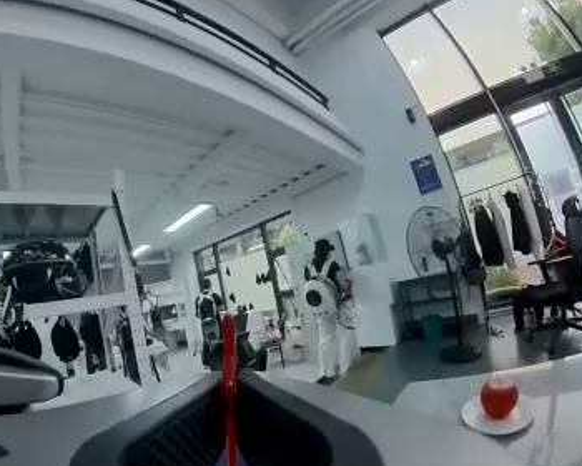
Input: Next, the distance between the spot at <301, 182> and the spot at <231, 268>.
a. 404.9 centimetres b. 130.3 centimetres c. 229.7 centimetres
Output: c
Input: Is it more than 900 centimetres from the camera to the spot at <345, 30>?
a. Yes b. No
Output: b
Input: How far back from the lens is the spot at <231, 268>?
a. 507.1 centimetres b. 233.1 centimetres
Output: a
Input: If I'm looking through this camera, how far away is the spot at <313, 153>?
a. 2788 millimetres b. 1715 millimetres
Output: a
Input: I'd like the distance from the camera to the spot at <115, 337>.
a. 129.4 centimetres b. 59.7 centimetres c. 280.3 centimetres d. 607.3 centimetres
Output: c
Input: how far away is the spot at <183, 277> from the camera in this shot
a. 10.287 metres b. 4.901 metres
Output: b
